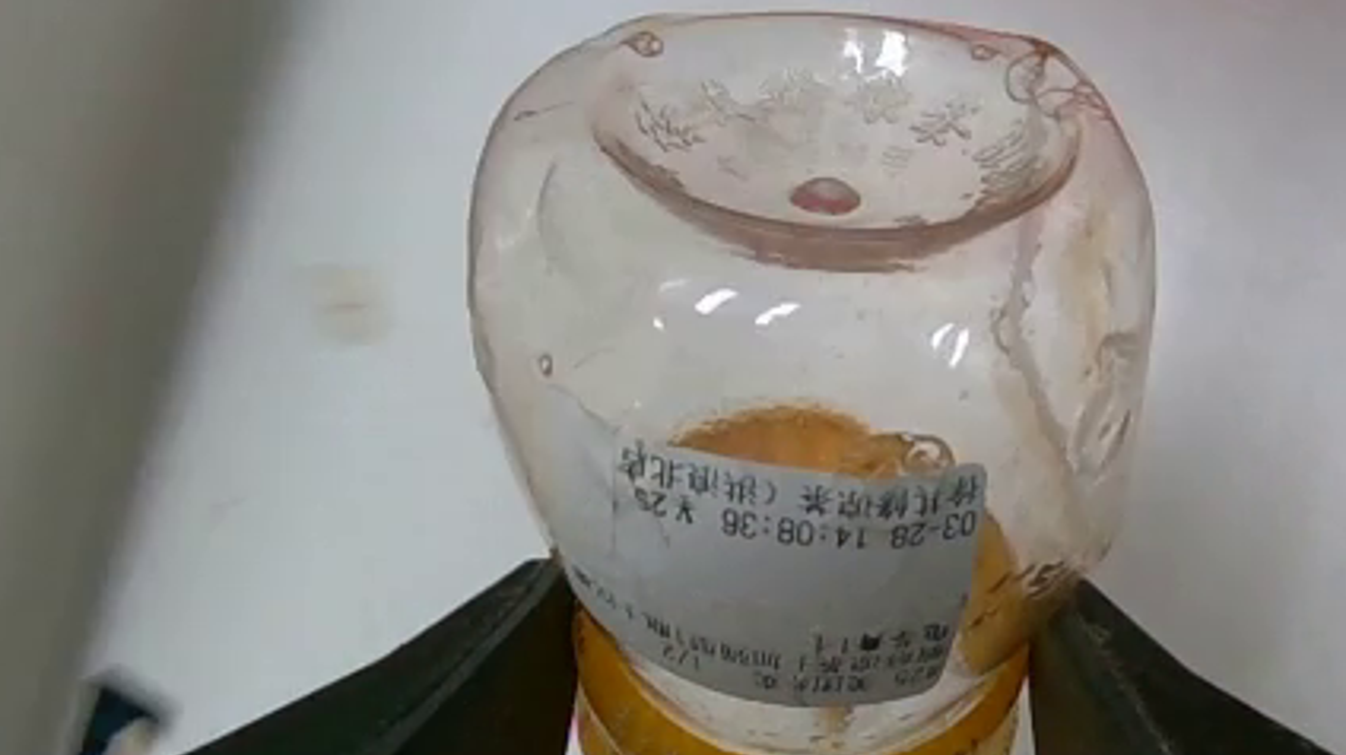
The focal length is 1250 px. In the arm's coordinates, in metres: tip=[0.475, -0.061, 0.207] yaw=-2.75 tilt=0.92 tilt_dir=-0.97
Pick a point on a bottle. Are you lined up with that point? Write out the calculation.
Bottle: pixel (811, 388)
Going straight down, the gripper lands at: (801, 599)
Gap right in the image ≈ 0.014 m
Gap up in the image ≈ 0.023 m
Image right, in the arm's axes = (cos(yaw), sin(yaw)) = (cos(-2.75), sin(-2.75)) = (-0.924, -0.382)
Image up, in the arm's axes = (-sin(yaw), cos(yaw)) = (0.382, -0.924)
Move = gap right × image right + gap up × image up = 0.014 × (-0.924, -0.382) + 0.023 × (0.382, -0.924) = (-0.004, -0.027) m
New position = tip + move = (0.475, -0.061) + (-0.004, -0.027) = (0.471, -0.088) m
Distance to move = √((-0.004)² + (-0.027)²) = 0.027 m
Lined up (within 0.02 m)? 0.027 ≥ 0.02, so no
